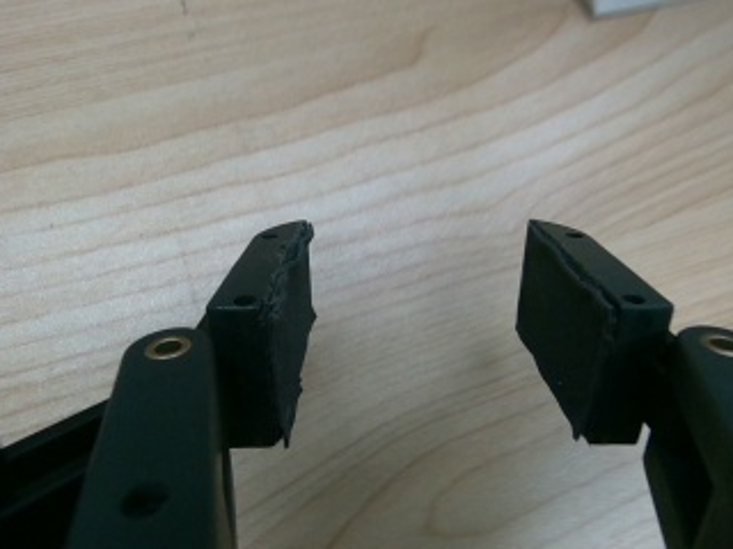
The z-distance from the camera to the surface at (672, 392) is 6.8 cm.
The distance between the camera and the surface at (376, 252) comes out to 12.3 cm.
The surface at (672, 392) and the surface at (704, 280) sit about 7.3 cm from each other.
The surface at (477, 476) lies at roughly 10.3 cm from the camera.
In this photo, of the surface at (475, 456) and the surface at (495, 67), the more distant one is the surface at (495, 67).
The distance between the camera and the surface at (704, 280) comes out to 12.4 cm.
The distance between the lens and the surface at (172, 191) is 12.8 cm.
